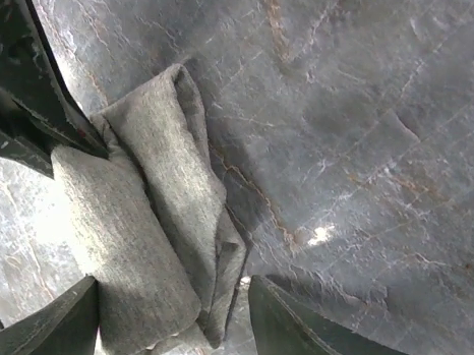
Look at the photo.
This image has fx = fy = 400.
Lining my fingers up with the grey cloth at (157, 237) takes a sideways move of 0.7 cm to the left.
Projected onto the approach axis, the distance from the fingertips to the grey cloth at (157, 237) comes to 1.1 cm.
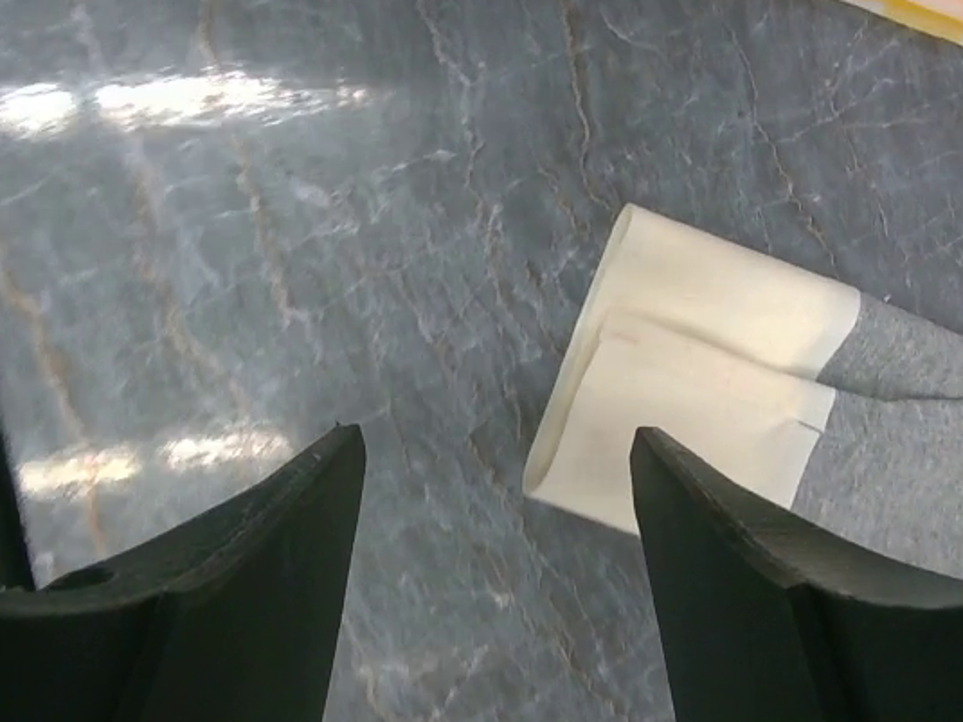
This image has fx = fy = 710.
Lining my fingers up with the grey cloth at (947, 465) takes a sideways move of 14.5 cm to the right.
Projected onto the approach axis, the distance from the fingertips to the grey cloth at (947, 465) comes to 3.4 cm.
